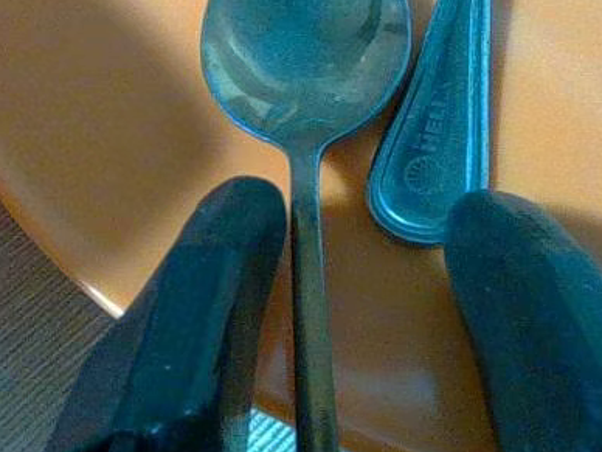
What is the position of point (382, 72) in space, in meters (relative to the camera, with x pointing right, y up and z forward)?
(0.016, 0.031, 0.124)

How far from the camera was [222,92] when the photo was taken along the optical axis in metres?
0.126

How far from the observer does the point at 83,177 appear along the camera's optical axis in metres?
0.116

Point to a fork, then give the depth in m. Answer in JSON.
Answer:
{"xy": [463, 59], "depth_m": 0.119}

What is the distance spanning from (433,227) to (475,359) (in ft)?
0.079

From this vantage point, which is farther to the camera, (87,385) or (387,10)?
(387,10)

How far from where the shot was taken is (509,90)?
11.9 cm

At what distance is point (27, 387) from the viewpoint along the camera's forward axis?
11.3cm

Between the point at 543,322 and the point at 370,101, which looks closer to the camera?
the point at 543,322

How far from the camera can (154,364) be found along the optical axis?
0.063 meters

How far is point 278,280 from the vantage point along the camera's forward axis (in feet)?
0.339

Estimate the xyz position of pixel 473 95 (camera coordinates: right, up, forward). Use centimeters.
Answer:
(3.2, 2.4, 11.6)

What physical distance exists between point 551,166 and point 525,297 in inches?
1.88

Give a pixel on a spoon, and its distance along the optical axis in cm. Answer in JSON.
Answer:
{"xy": [306, 30], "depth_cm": 12.7}

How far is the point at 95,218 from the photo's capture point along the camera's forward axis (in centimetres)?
11.2

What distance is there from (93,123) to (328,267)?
0.054m

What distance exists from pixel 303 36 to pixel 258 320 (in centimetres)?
6.4

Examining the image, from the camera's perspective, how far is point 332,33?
0.414 feet
